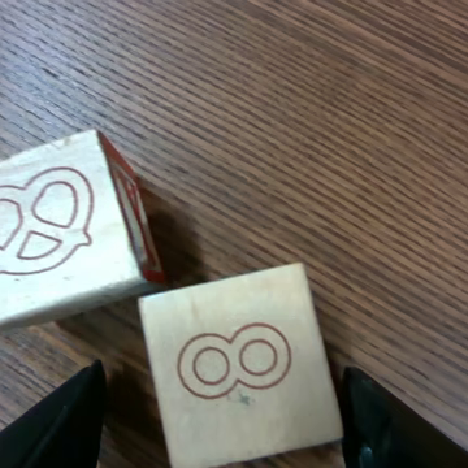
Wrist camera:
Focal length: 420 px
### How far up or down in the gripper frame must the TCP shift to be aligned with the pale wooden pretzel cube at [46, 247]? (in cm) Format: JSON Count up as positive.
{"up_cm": 3.8}

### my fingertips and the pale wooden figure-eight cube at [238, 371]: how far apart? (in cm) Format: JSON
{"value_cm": 2.7}

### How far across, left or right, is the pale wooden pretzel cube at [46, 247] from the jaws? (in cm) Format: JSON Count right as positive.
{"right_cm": -3.1}

